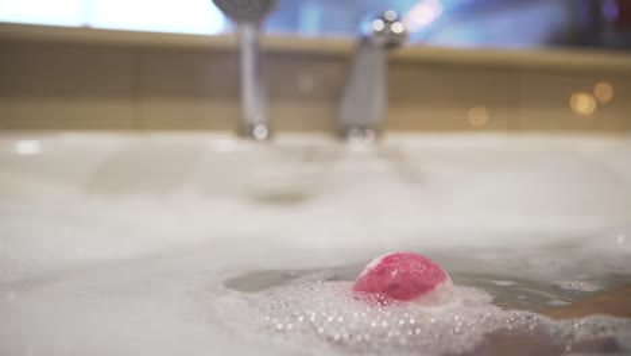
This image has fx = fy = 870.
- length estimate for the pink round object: 6.3cm
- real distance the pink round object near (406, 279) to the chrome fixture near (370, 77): 44.5cm
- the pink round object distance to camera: 60.0cm
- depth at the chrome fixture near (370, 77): 100.5cm
